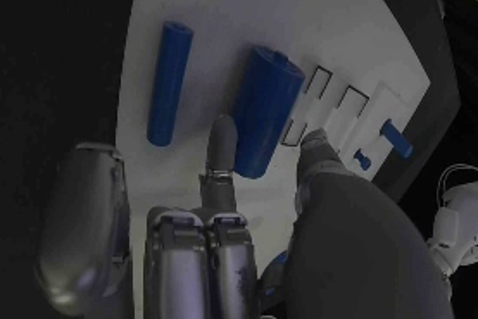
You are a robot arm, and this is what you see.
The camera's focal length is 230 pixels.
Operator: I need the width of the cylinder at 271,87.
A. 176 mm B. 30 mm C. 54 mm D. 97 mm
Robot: B.
